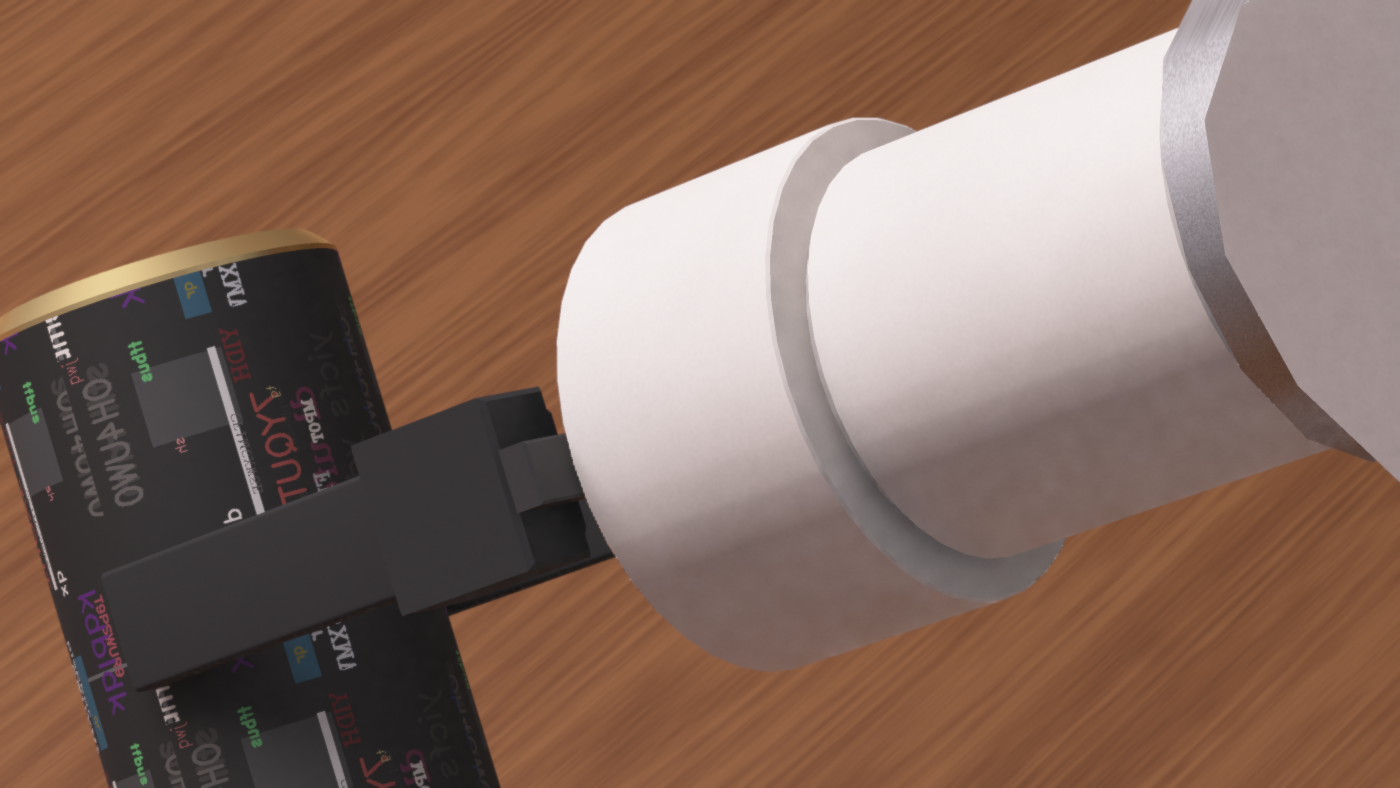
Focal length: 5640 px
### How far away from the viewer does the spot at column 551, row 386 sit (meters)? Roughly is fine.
1.6

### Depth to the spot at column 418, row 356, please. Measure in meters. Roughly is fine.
1.6

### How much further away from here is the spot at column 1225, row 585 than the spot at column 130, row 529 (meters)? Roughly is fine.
0.5

